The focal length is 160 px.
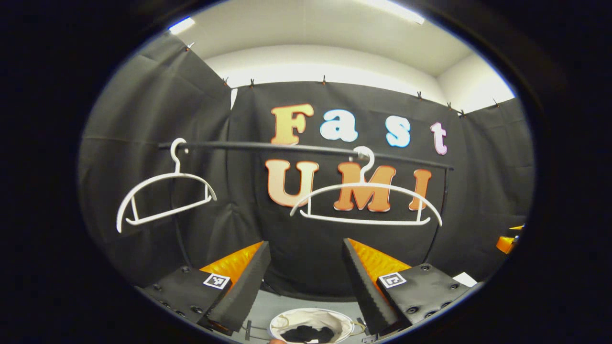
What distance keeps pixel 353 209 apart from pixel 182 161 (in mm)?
1029

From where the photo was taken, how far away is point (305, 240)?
0.950m

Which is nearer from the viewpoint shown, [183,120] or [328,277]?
[183,120]

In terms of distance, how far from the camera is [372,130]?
867mm

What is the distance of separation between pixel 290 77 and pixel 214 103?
24.82 inches

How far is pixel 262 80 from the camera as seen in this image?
40.45 inches

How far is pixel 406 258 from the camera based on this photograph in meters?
0.738

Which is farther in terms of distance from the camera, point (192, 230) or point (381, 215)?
point (381, 215)

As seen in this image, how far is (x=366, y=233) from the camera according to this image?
86.1 centimetres

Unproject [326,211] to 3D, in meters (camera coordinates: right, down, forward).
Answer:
(0.132, 0.262, 0.913)

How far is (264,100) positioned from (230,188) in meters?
0.775

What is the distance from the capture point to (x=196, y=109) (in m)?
0.686

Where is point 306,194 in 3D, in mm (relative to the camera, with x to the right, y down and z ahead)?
(5, 140, 926)

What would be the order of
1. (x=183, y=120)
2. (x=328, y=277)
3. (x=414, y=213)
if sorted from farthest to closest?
(x=328, y=277) → (x=414, y=213) → (x=183, y=120)

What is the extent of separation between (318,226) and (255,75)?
4.856ft

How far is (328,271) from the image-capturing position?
918 mm

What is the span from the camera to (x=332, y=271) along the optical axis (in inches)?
35.86
